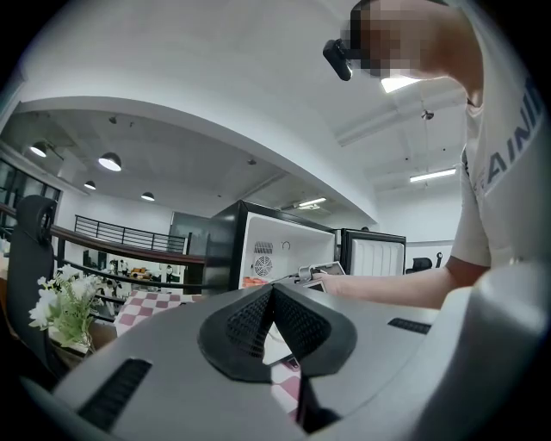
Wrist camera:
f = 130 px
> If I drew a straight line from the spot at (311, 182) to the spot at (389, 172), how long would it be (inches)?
It's about 120.2in.
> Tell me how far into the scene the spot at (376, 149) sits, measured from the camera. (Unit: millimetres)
Approximately 2308mm.
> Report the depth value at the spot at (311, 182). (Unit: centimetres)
Somewhere near 189.3cm.
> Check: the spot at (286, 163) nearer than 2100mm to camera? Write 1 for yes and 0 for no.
1
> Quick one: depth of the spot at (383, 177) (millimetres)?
3095mm or so.
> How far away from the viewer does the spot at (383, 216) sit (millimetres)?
3405mm or so.
